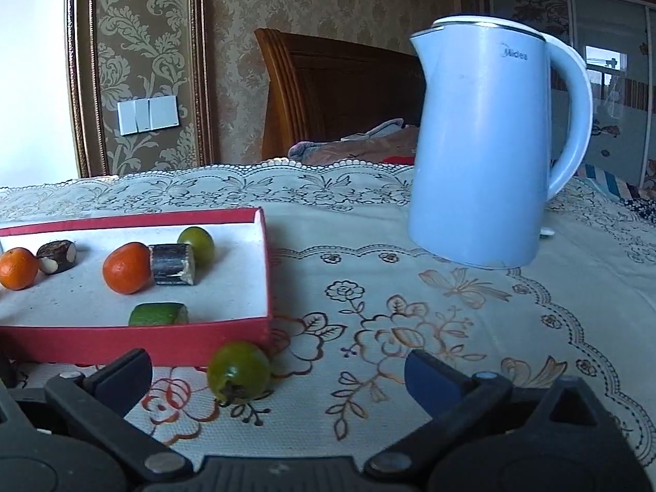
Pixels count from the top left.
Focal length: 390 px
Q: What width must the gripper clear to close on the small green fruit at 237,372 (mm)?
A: The small green fruit at 237,372: about 33 mm.
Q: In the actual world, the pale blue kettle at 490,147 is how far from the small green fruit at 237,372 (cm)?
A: 27.8 cm or so.
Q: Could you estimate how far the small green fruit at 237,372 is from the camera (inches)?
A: Roughly 7.3 in.
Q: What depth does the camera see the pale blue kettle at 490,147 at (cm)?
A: About 29.0 cm.
